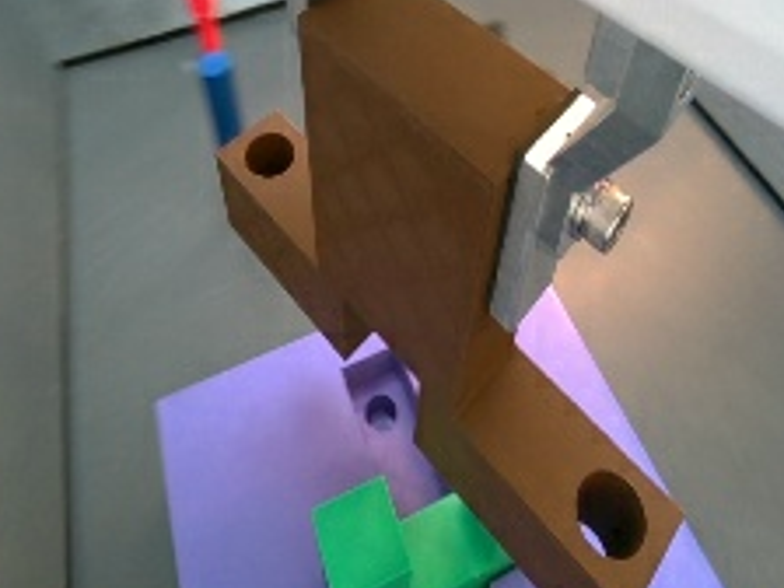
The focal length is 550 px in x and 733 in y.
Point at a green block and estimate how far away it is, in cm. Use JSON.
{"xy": [358, 533], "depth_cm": 20.7}
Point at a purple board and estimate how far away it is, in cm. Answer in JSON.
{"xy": [250, 449], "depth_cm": 28.2}
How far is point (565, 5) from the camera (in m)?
0.570
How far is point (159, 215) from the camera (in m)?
0.436
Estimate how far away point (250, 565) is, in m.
0.255
